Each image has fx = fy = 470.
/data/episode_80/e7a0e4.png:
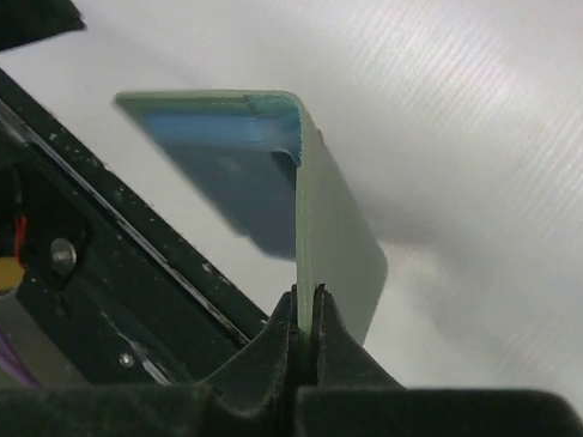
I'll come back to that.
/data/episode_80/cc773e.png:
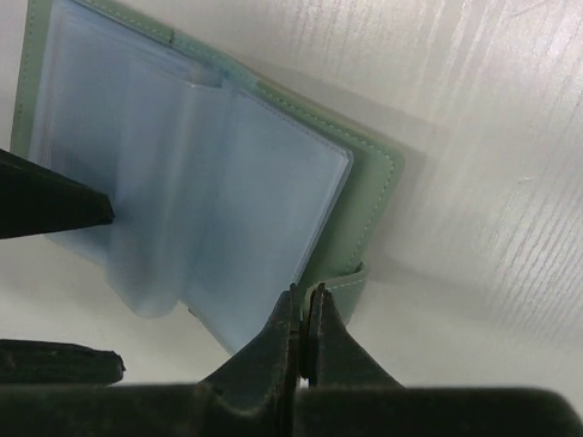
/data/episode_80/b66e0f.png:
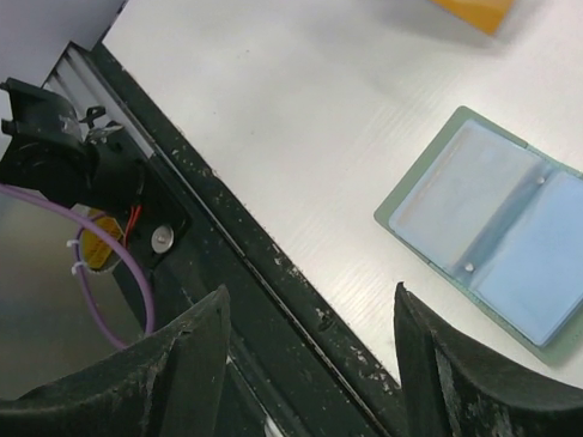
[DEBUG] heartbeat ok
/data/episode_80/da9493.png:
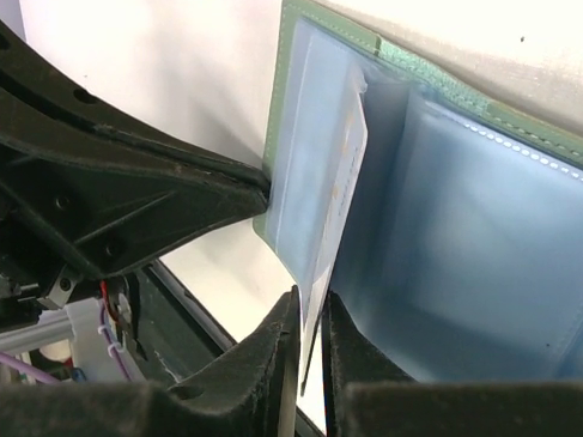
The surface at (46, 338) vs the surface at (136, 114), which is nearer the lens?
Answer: the surface at (136, 114)
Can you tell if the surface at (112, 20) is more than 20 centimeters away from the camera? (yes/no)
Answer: yes
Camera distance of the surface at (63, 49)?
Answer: 45.9 centimeters
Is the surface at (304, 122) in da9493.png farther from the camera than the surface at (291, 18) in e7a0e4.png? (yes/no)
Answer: no
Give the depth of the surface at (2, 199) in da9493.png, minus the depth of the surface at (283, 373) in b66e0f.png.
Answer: -18.8 centimeters
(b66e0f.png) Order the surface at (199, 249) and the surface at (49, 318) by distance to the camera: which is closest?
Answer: the surface at (199, 249)
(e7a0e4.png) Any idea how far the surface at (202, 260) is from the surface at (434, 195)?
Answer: 17.0 centimeters
